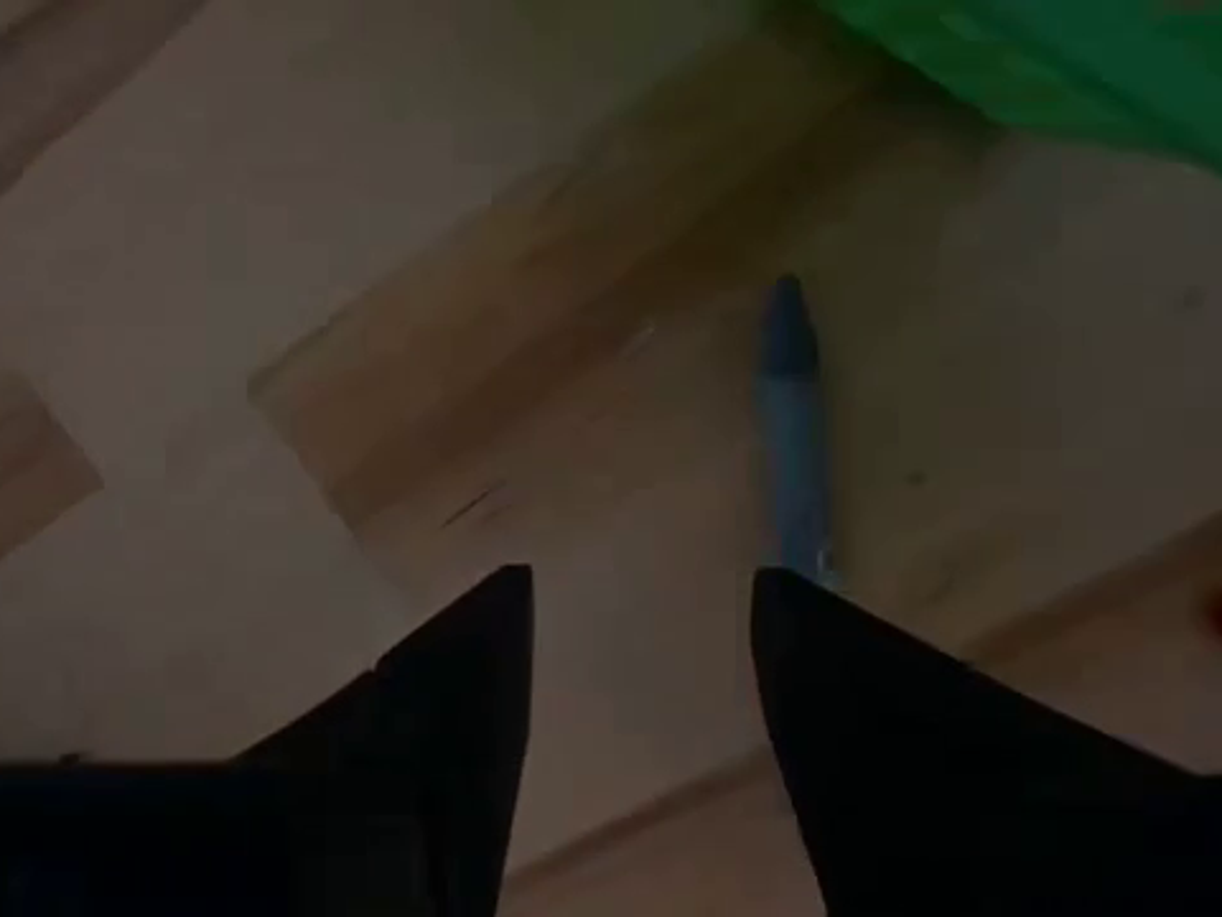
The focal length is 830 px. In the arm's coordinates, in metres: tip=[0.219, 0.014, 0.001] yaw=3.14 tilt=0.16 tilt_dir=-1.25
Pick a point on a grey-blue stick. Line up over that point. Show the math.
Grey-blue stick: pixel (793, 436)
Where the gripper would land: (650, 567)
Offset right in the picture ~ 0.020 m
Offset up in the picture ~ 0.021 m
Picture right, in the arm's axes = (cos(yaw), sin(yaw)) = (cos(3.14), sin(3.14)) = (-1.000, 0.002)
Picture up, in the arm's axes = (-sin(yaw), cos(yaw)) = (-0.002, -1.000)
Move = offset right * picture right + offset up * picture up = 0.020 * (-1.000, 0.002) + 0.021 * (-0.002, -1.000) = (-0.020, -0.021) m
Goal = tip + move = (0.219, 0.014) + (-0.020, -0.021) = (0.199, -0.007) m
Distance to move = sqrt((-0.020)**2 + (-0.021)**2) = 0.029 m
Lined up before moving (within 0.02 m)? 0.029 >= 0.02, so no
